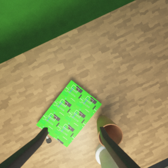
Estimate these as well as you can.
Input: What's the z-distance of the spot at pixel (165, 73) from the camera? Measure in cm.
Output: 42.3 cm
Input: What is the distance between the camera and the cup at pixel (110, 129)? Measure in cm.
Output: 40.3 cm
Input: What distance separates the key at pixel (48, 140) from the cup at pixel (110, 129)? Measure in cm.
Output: 25.1 cm
